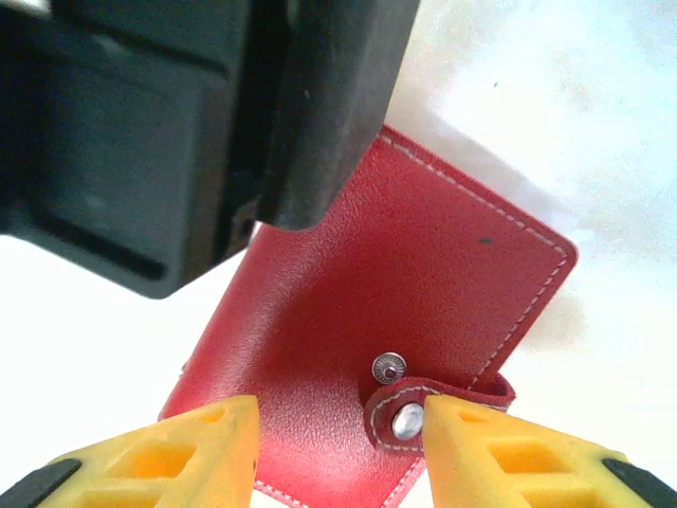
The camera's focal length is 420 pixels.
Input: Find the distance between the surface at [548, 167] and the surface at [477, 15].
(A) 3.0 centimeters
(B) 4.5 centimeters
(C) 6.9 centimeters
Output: (B) 4.5 centimeters
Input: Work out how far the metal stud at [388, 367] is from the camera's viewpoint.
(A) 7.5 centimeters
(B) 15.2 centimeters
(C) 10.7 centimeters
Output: (C) 10.7 centimeters
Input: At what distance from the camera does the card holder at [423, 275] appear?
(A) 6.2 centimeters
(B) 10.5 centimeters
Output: (B) 10.5 centimeters
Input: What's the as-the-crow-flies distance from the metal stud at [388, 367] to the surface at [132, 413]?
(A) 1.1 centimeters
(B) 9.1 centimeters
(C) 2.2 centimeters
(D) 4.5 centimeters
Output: (B) 9.1 centimeters
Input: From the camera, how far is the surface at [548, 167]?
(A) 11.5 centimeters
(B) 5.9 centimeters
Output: (A) 11.5 centimeters
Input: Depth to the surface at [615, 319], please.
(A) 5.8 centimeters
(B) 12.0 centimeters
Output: (B) 12.0 centimeters
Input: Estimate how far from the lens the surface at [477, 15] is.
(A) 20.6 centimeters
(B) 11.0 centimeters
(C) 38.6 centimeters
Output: (B) 11.0 centimeters
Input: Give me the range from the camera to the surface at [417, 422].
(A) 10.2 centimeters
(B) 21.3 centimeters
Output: (A) 10.2 centimeters
